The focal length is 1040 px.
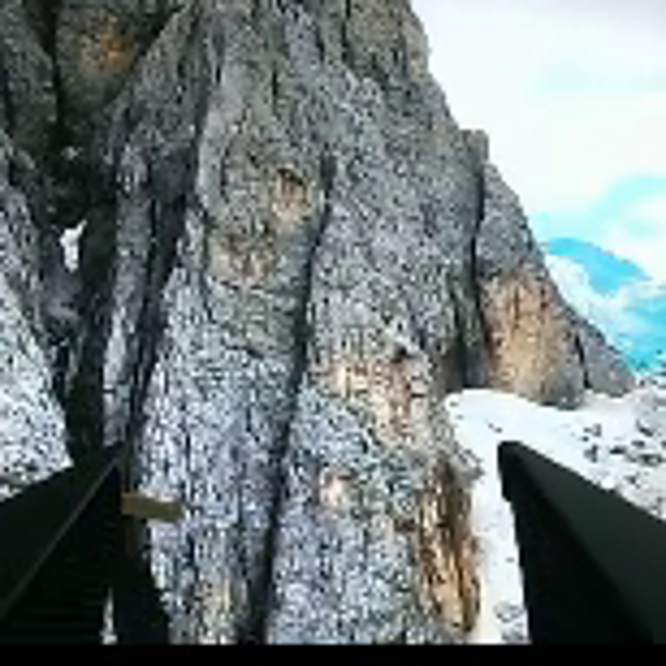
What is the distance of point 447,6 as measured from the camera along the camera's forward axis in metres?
0.636

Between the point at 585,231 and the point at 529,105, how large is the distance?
8.5 centimetres

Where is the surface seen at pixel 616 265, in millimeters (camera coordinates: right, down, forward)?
(161, -38, 593)

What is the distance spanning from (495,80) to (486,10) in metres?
0.049

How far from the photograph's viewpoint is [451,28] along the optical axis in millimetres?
631

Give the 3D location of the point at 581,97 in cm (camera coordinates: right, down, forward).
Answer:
(14.9, -14.2, 62.4)

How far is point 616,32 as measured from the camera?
637 mm

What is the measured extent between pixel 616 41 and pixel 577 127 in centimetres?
6.6

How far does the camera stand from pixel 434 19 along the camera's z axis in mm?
633

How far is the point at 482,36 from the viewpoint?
63.1 cm

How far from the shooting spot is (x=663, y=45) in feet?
2.089

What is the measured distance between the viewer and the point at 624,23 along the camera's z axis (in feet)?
2.099

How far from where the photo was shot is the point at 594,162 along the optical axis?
0.611 metres

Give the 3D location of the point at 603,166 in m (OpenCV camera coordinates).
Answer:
(0.158, -0.098, 0.610)

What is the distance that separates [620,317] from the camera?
23.00 inches
